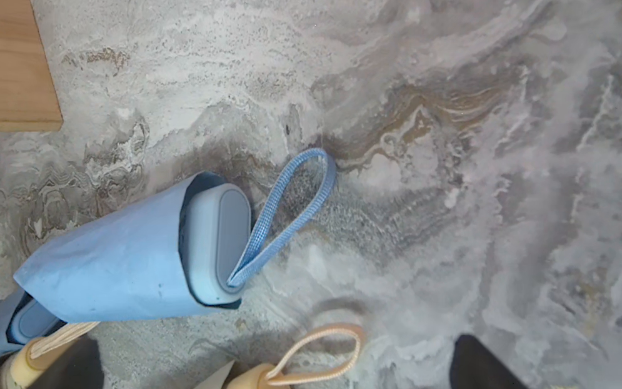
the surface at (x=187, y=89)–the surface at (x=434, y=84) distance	6.2 in.
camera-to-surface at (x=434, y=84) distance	6.6 in.
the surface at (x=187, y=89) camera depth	10.1 in.
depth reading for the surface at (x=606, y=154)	5.5 in.
